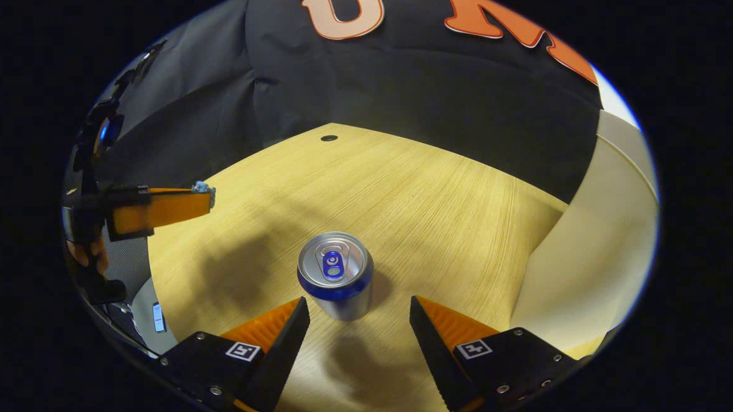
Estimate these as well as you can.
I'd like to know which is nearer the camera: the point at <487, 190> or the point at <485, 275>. the point at <485, 275>
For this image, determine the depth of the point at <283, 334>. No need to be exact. about 8 cm
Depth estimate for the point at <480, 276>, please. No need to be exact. about 22 cm
